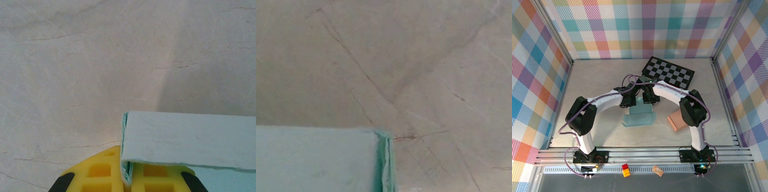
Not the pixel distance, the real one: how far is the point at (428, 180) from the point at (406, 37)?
I'd say 58 mm.

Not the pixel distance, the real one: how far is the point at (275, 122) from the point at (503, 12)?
I'd say 92 mm.

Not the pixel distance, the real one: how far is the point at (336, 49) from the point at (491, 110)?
I'd say 63 mm.

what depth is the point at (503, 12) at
The depth is 127 mm.

